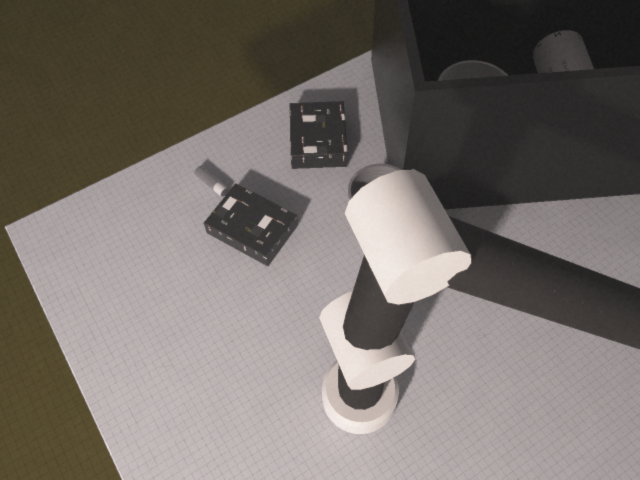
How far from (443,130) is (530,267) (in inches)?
10.99

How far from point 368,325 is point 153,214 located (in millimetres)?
425

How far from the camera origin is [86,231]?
0.83m

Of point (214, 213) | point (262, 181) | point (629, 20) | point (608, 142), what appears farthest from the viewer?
point (629, 20)

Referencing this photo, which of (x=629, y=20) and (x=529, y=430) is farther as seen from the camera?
(x=629, y=20)

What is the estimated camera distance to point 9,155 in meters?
1.84

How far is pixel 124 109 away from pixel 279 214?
125.5 centimetres

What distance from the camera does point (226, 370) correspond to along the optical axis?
2.441ft

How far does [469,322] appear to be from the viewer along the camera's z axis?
768mm

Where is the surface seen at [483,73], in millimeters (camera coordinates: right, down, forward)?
(202, -206, 842)

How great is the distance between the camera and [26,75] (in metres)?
1.98

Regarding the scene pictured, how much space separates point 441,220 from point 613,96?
1.192 ft

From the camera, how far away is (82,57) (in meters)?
2.02

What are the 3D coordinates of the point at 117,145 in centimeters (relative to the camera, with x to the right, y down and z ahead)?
(-55.1, -25.7, 185.0)

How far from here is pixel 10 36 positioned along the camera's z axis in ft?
6.77

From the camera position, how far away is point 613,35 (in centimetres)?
95.3

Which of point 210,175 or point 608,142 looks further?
point 210,175

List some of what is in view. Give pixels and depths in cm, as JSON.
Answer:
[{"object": "box", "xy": [251, 224], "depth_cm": 80.6}]
